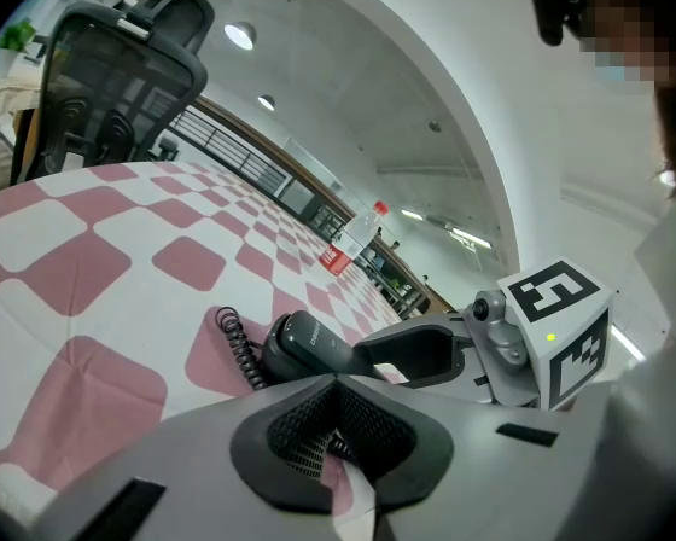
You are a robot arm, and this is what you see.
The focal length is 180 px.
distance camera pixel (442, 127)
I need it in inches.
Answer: It's 88 in away.
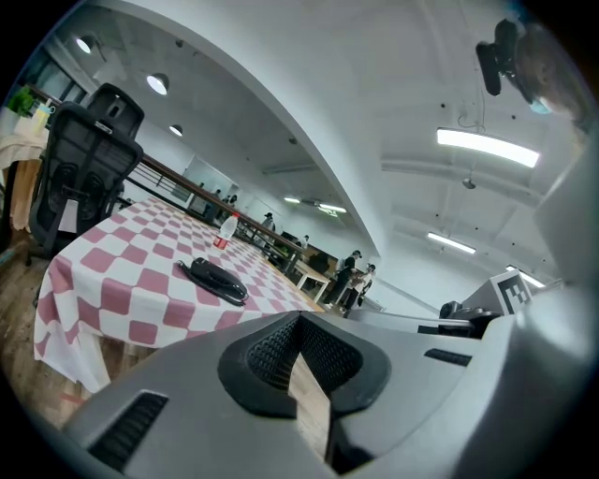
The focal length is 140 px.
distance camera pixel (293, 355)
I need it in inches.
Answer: It's 4 in away.
